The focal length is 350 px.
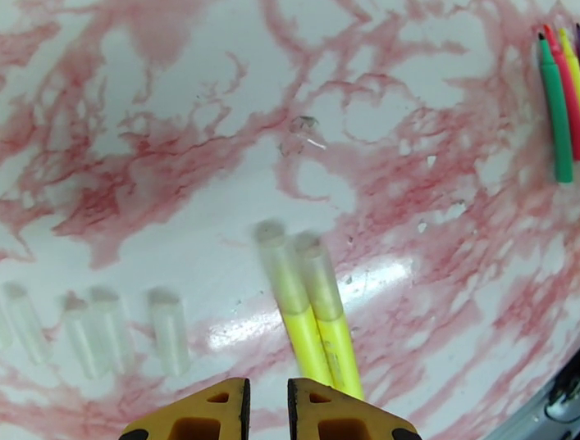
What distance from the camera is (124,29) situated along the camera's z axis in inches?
4.88

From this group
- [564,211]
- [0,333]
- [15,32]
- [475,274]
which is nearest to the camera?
[15,32]

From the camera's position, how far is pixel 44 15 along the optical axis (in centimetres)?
10.9

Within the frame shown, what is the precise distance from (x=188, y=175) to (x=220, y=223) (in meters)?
0.026

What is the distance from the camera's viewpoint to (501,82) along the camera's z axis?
18.1 cm

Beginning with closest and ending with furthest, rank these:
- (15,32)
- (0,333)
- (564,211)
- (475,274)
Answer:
(15,32), (0,333), (475,274), (564,211)

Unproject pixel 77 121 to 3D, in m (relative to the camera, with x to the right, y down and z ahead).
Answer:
(-0.093, -0.044, 0.128)

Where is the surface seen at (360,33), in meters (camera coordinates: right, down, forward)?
(0.036, -0.092, 0.152)

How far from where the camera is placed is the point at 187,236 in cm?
15.3

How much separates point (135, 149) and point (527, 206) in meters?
0.253

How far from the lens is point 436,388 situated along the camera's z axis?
22.6 centimetres

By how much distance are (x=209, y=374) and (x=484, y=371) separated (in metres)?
0.228

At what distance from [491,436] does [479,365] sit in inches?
6.70

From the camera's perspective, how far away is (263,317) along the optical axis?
172 mm

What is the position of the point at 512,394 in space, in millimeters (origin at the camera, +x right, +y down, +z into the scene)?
(243, 186, 274)

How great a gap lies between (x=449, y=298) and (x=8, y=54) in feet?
0.951

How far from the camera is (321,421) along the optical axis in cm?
6.8

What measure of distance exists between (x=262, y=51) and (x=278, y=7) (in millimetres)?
24

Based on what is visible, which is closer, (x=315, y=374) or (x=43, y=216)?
(x=43, y=216)

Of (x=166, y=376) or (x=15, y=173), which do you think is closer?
(x=15, y=173)

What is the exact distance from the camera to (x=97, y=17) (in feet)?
0.388

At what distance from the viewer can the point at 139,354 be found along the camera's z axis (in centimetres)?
16.0

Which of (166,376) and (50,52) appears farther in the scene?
(166,376)
